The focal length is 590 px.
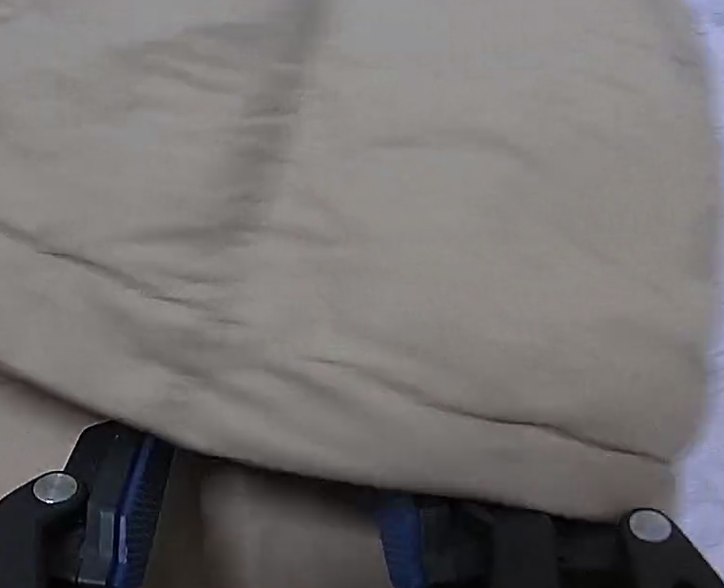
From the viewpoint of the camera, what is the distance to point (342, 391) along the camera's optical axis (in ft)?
0.270

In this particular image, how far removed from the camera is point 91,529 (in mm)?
70

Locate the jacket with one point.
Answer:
(233,112)

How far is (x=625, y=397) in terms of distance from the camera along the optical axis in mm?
82

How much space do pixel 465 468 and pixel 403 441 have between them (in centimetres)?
1.0

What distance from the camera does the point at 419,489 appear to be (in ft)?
0.275

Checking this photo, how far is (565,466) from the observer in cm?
8.0

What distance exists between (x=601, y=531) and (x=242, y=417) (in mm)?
59

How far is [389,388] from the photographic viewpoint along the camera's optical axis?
0.082 metres

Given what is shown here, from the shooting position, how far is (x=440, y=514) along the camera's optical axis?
83mm

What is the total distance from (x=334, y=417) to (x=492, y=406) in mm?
23

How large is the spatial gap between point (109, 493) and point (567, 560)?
0.220 feet

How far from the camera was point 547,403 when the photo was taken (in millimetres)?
82

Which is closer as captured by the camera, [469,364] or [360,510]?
[469,364]

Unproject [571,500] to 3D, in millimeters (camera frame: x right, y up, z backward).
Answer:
(32, -31, -80)

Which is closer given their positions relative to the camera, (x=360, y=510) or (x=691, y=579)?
(x=691, y=579)

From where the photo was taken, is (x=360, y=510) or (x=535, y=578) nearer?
(x=535, y=578)

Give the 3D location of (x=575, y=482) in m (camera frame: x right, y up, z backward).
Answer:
(0.032, -0.028, -0.080)
